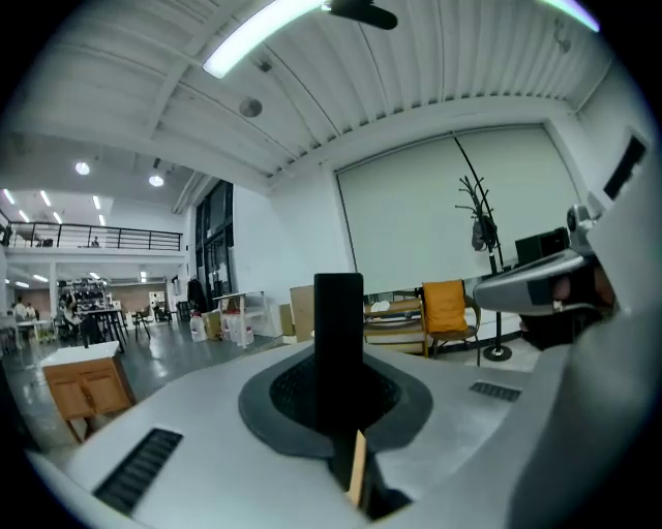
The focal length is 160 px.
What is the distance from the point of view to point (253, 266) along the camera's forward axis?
2825mm

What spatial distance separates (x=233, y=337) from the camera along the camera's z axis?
2159 mm

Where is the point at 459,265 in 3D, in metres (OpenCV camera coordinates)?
(1.481, 0.007, 1.485)

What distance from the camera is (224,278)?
4005 mm

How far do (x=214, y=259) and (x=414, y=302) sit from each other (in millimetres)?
5395

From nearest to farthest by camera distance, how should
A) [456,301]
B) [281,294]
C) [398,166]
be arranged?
1. [456,301]
2. [398,166]
3. [281,294]

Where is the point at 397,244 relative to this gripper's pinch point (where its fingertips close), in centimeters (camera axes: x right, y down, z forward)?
(83.2, -30.2, 172.7)

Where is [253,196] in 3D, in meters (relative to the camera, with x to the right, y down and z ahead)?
(-1.559, -1.395, 2.892)

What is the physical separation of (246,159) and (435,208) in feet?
9.005

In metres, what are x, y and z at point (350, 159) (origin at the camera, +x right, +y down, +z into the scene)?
(0.301, -1.557, 2.055)

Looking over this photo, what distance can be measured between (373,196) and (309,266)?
1315 millimetres

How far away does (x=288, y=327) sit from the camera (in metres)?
2.348

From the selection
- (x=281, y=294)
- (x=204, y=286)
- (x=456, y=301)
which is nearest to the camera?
(x=456, y=301)

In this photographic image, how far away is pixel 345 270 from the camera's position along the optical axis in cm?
195.3

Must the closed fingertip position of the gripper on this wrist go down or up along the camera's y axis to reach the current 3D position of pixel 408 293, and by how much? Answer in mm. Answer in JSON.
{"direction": "down", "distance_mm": 341}

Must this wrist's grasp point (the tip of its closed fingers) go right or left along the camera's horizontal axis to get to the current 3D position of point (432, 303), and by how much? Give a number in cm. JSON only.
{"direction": "right", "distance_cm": 99.0}

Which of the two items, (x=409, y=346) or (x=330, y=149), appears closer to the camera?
(x=409, y=346)

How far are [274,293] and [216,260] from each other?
3.201m

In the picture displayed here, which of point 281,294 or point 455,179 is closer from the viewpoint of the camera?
point 455,179

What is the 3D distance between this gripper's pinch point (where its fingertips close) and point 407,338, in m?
1.888

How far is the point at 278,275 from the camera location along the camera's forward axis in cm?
250.0

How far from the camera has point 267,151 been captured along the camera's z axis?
1922mm

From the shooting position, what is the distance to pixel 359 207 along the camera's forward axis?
2.079m

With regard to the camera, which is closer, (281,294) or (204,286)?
(281,294)

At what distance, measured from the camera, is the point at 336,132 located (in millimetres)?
1812

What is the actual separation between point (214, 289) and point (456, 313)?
19.060 ft

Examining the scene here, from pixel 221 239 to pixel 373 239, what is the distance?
441.6cm
